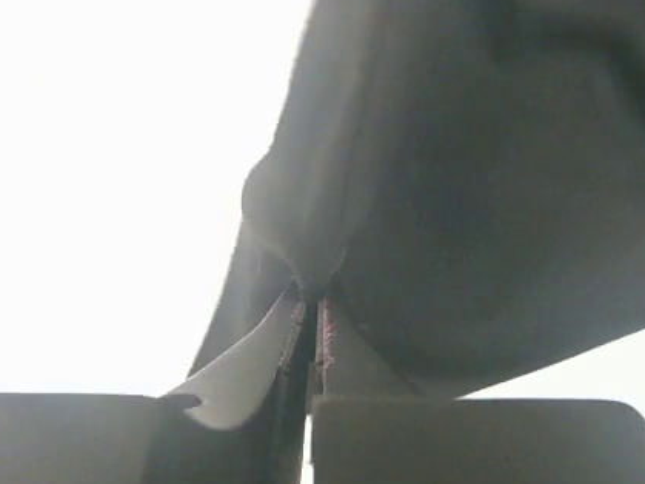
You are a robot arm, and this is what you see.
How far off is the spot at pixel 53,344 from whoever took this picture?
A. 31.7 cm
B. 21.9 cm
A
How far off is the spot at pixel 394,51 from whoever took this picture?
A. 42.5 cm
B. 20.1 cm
B
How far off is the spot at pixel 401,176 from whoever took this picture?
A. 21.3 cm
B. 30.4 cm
A
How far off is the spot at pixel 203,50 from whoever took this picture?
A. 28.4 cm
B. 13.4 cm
A
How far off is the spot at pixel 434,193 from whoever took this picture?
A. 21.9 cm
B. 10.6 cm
A
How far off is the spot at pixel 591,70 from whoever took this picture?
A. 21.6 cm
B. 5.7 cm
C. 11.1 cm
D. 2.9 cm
A
